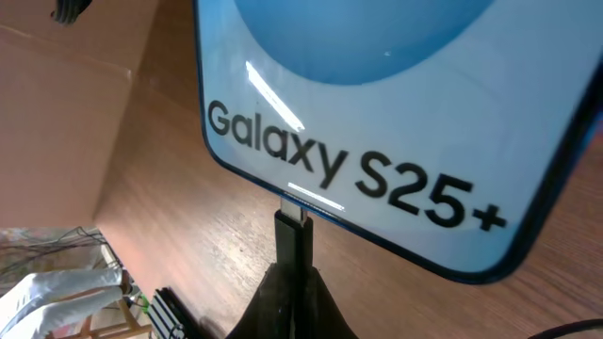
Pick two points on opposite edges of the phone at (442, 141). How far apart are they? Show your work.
Actual size ≈ 7.7 cm
Edges: (204, 141), (583, 141)
Size in pixels = 583 − 204 = 379 px
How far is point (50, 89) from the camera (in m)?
0.601
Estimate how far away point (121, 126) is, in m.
0.731
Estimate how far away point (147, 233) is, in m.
0.623
